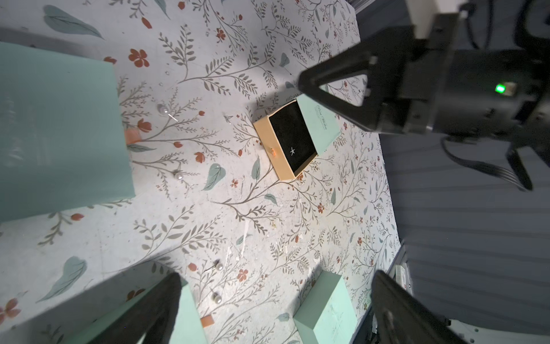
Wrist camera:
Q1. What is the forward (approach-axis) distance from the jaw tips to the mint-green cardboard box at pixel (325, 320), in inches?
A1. around 3.6 in

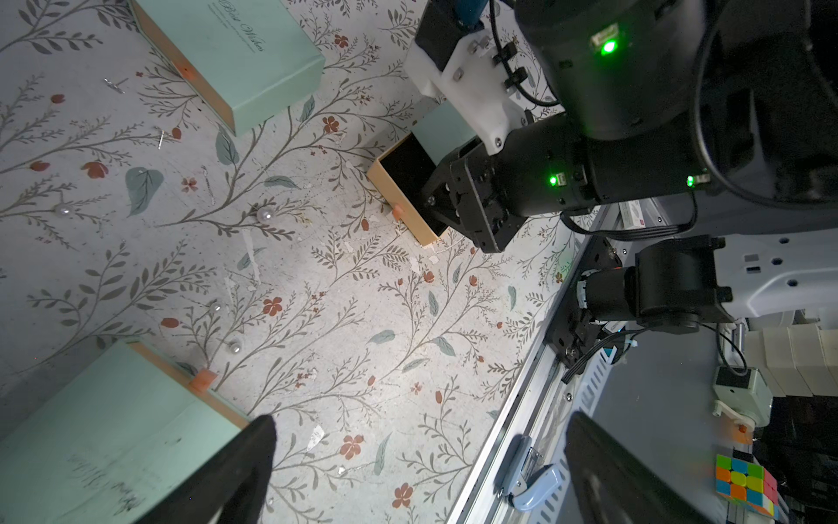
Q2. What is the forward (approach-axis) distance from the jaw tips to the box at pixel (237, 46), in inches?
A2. around 7.6 in

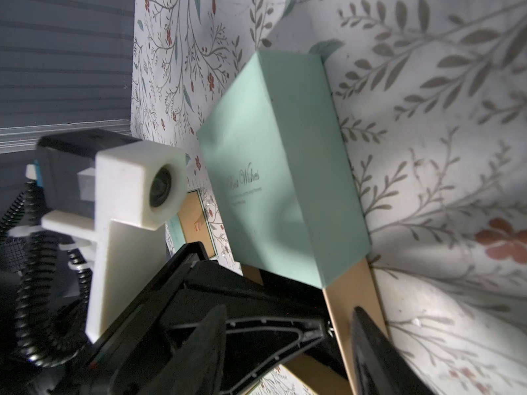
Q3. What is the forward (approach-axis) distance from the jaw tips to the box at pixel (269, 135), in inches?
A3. around 1.0 in

